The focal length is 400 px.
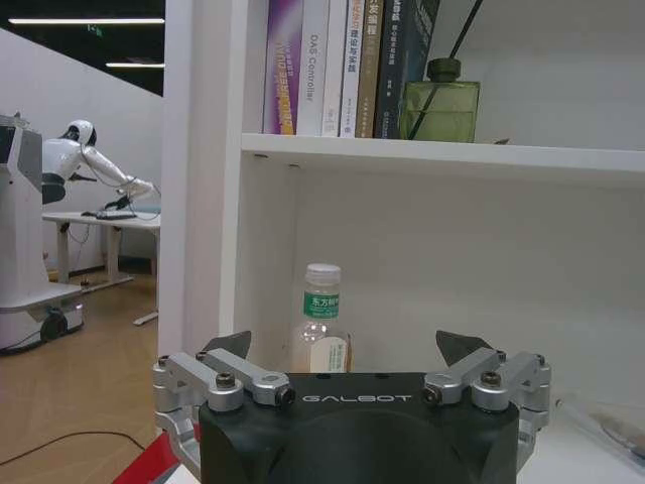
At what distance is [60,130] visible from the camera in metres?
3.65

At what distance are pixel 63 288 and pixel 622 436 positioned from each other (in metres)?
2.93

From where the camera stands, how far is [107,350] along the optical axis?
236.0cm

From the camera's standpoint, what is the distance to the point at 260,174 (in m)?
0.49

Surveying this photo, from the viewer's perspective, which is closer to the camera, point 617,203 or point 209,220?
point 617,203

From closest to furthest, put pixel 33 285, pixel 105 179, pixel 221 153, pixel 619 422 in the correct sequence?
pixel 619 422 < pixel 221 153 < pixel 33 285 < pixel 105 179

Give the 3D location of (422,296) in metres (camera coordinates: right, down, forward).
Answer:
(0.160, 0.080, 0.640)

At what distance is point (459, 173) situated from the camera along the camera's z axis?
0.53 meters

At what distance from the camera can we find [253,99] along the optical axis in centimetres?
44.6

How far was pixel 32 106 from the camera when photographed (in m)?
3.41

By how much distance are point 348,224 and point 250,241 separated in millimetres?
217

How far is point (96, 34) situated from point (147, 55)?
0.68 meters

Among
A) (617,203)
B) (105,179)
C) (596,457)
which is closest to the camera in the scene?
(596,457)

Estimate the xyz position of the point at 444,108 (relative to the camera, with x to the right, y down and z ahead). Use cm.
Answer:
(14.9, -17.0, 48.4)

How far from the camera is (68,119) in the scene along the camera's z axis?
146.40 inches

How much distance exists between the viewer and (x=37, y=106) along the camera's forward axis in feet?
11.30

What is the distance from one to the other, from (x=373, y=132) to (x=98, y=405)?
1.93 m

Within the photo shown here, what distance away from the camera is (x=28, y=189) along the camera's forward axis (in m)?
2.23

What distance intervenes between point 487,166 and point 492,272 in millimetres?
252

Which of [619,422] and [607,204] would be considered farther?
[607,204]

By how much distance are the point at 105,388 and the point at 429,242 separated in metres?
1.94

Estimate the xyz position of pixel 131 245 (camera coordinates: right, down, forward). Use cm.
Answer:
(-206.4, -1.9, 424.6)

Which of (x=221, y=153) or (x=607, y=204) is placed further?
(x=221, y=153)
